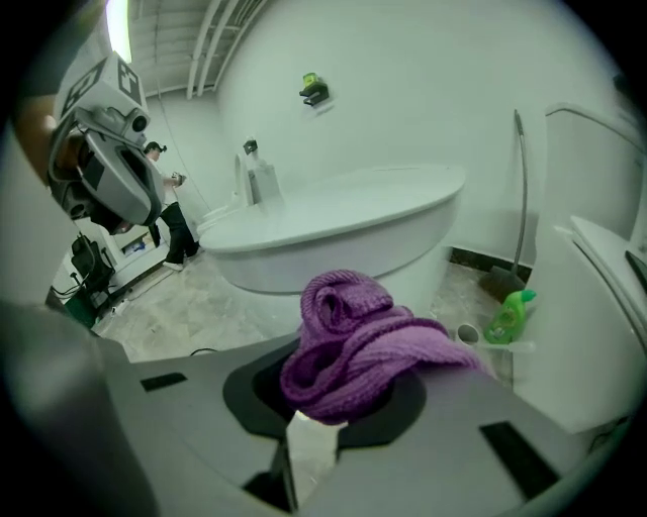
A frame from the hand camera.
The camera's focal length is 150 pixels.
So how far away from us is point column 198, row 160 in this picture, in m?

1.74

How far do you reckon point column 371, row 154 is from point column 270, row 135, in m?

1.11

I'd like the distance from the camera to point column 219, row 139. (Unit: m)

1.80

